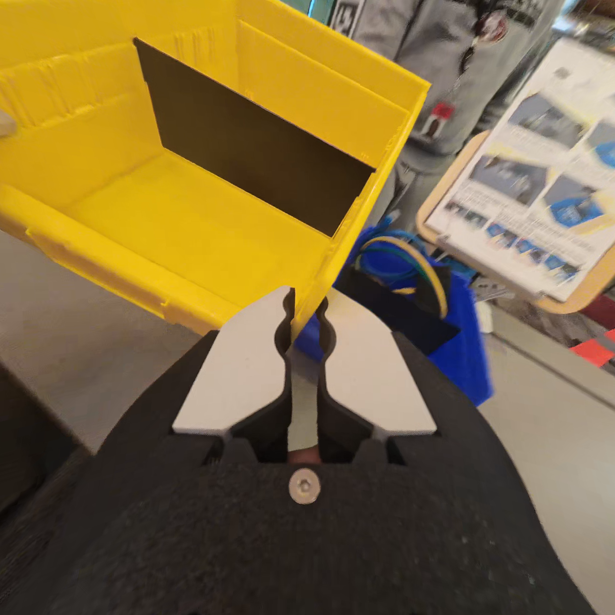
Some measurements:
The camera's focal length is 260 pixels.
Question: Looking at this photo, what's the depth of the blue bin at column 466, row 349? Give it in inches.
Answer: 13.3

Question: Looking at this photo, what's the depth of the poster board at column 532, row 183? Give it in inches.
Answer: 18.8

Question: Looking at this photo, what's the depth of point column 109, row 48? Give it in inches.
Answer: 6.9

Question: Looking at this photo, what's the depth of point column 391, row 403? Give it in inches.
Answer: 2.7

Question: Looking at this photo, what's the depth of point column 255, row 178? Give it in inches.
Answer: 9.2

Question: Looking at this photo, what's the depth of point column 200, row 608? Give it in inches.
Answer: 1.4

